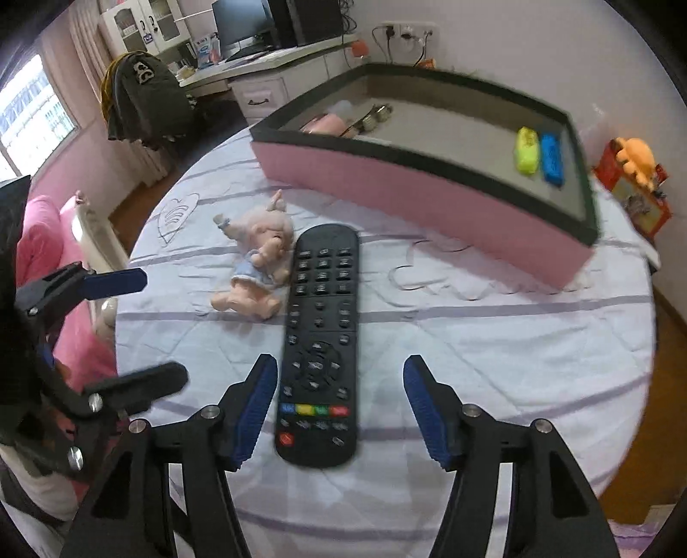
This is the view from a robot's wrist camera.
Give me the depth of the spot at pixel (182, 398). Answer in centimeters. Digits only.
14.4

Give me the range from the camera to the spot at pixel (338, 384). Answer in centimeters. Digits only.
12.9

Estimate the true distance between the spot at pixel (381, 119) and the spot at pixel (208, 127). Answer in centimeters. Digits only.
130.9

Report the depth value at the spot at pixel (182, 122). Answer in centimeters. Digits only.
88.0

Who is nearer to the camera, the spot at pixel (208, 127) or the spot at pixel (434, 96)?
spot at pixel (434, 96)

Work out how much farther the spot at pixel (381, 119) lies from the camera than the spot at pixel (169, 315) does. Answer in centimeters. Digits only.
7.6

Could you tell me how far apart the spot at pixel (182, 122) and the spot at pixel (434, 96) really are (centimeters)? Digits only.
118.3

Give the 3D distance separating the spot at pixel (182, 398) and the spot at pixel (338, 384). Answer in centimeters. Digits only.
10.7

